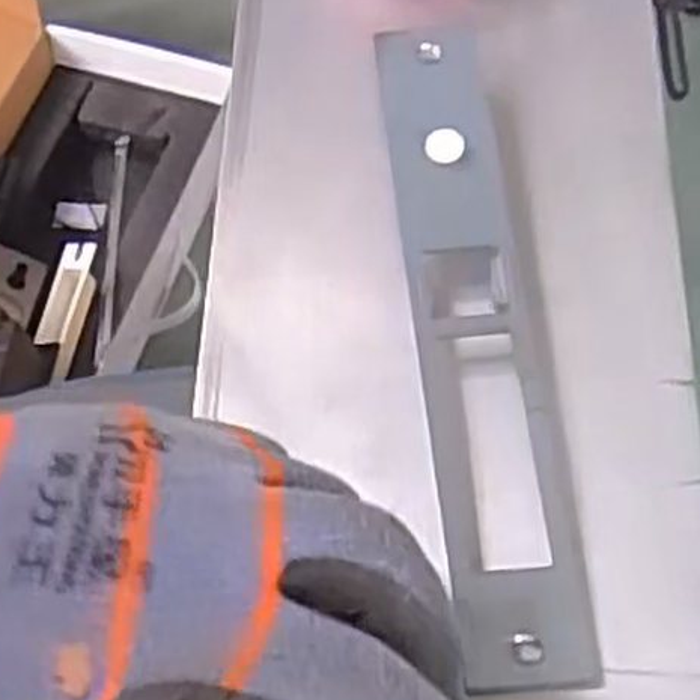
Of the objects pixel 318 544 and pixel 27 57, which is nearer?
pixel 318 544

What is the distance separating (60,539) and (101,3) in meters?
1.08

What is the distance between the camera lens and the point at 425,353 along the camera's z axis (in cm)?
35.6

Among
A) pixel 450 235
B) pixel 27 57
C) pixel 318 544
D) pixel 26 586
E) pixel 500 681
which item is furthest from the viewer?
pixel 27 57

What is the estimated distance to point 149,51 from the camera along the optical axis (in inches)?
42.80

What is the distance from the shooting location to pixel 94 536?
22.7 centimetres

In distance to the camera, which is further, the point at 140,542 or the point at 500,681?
the point at 500,681

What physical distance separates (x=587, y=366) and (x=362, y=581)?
0.481ft

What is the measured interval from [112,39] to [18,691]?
3.122 ft

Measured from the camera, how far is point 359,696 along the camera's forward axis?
22.8 cm

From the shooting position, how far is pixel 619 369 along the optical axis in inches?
14.57

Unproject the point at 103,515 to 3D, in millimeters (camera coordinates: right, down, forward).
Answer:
(-49, 33, 230)

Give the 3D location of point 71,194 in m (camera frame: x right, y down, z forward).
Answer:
(-0.263, -0.147, 1.094)

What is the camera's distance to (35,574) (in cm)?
22.2

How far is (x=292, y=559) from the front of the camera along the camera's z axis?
0.25 meters

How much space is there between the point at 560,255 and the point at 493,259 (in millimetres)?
30

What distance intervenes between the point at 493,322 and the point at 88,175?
2.670 feet

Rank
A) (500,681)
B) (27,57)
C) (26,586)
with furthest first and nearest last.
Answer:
1. (27,57)
2. (500,681)
3. (26,586)

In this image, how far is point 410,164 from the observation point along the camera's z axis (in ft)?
1.24

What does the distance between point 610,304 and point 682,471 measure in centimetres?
6.2

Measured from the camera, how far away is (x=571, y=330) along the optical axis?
0.38 metres

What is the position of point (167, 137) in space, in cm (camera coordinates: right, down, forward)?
(-17.1, -19.9, 109.3)

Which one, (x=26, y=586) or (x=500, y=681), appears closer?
(x=26, y=586)
